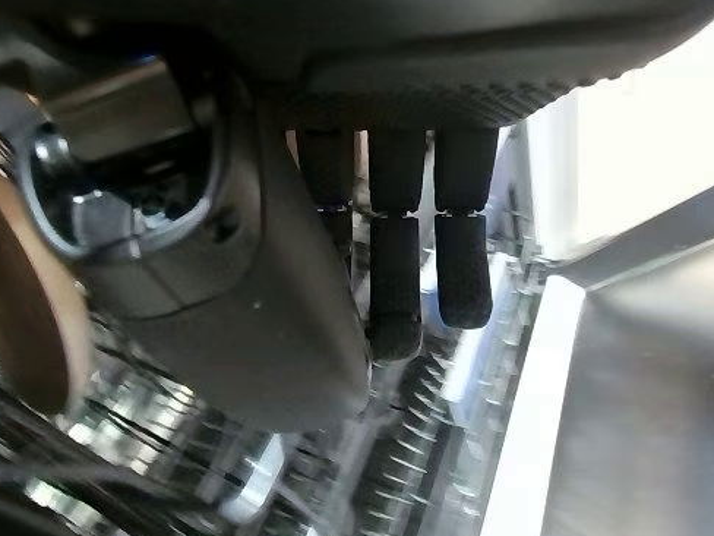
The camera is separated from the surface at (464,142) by 12.5cm.
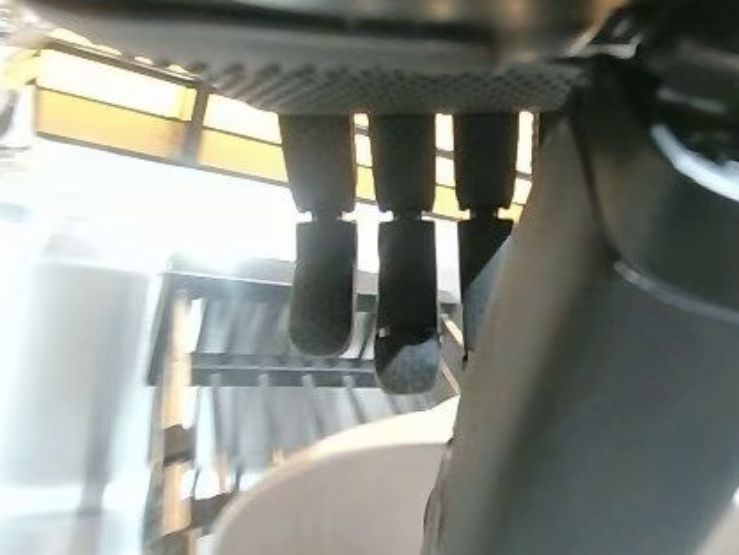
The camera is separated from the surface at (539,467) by 6.5cm.
